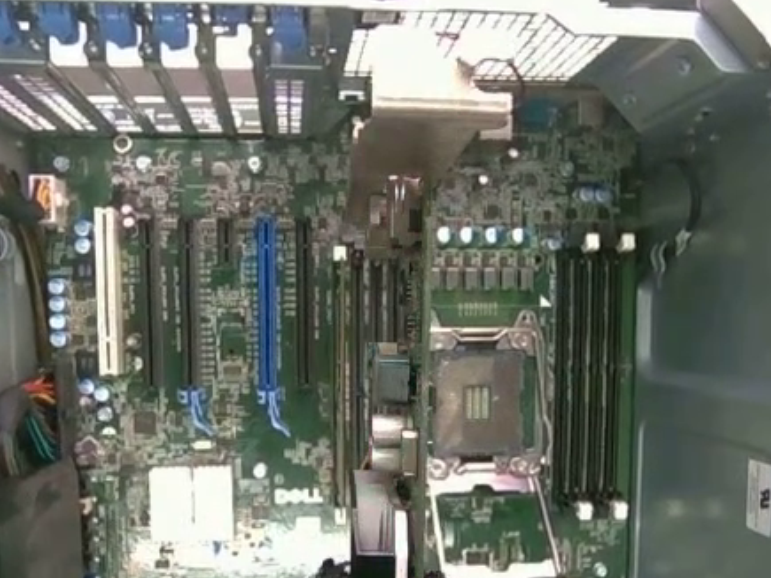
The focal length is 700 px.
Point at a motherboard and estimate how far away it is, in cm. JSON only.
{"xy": [218, 307], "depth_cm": 37.5}
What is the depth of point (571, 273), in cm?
38.7
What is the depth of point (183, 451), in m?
0.379
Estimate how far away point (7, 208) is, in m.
0.305
